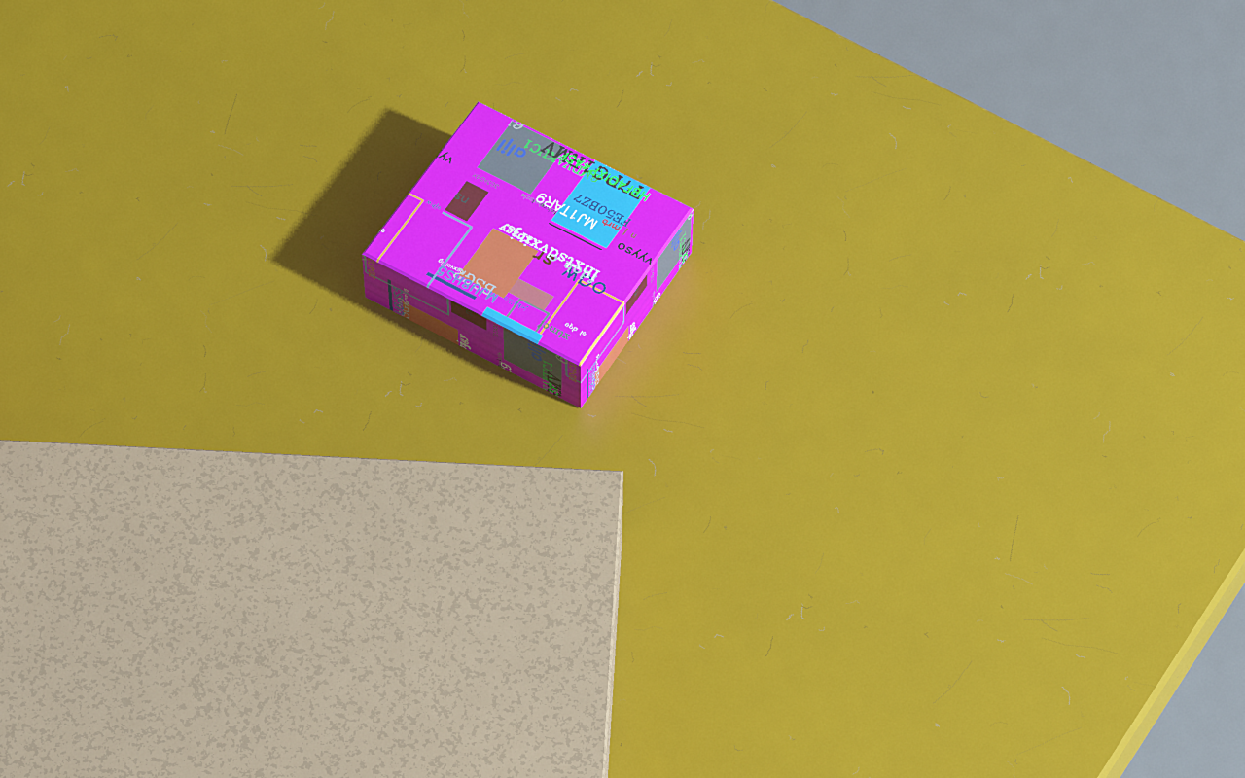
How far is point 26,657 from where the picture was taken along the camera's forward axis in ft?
4.315

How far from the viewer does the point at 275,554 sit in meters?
1.336

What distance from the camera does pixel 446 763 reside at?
1297 millimetres

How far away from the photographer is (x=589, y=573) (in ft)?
4.375

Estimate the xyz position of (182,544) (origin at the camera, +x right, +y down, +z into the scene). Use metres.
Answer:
(-0.140, 0.049, 1.337)

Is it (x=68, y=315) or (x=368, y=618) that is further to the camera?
(x=68, y=315)

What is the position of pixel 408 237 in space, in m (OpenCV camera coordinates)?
(-0.073, -0.051, 1.421)

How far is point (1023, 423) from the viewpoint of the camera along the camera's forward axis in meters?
1.418

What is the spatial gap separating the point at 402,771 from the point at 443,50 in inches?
12.31

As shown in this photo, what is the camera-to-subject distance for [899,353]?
1.432 m

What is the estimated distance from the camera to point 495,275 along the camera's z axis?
1.413 m

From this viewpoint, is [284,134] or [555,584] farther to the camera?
[284,134]

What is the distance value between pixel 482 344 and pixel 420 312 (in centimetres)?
2.5

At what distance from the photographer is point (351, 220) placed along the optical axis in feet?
4.785

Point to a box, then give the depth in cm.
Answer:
(528, 254), 141.8 cm

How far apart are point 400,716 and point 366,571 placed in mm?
53

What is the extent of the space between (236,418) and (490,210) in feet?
0.365

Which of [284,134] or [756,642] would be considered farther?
[284,134]
